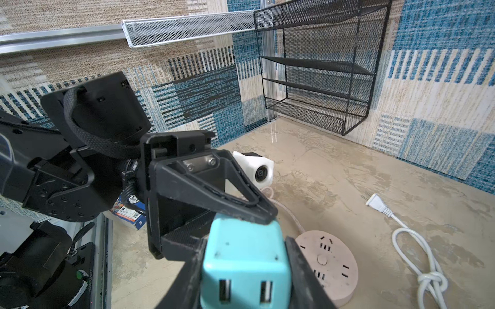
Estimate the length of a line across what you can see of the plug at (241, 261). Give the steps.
Physical size ≈ 3.7 cm
Edge pixels: (203, 261), (288, 261)
Apparent size = 288 - 203 = 85 px
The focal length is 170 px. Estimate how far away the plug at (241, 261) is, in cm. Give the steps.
Depth = focal length * physical size / apparent size = 170 * 3.7 / 85 = 7.4 cm
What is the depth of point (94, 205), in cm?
18.8
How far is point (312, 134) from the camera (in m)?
0.650
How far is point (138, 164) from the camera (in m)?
0.168
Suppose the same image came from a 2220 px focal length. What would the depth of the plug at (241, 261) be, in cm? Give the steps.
Depth = focal length * physical size / apparent size = 2220 * 3.7 / 85 = 96.6 cm
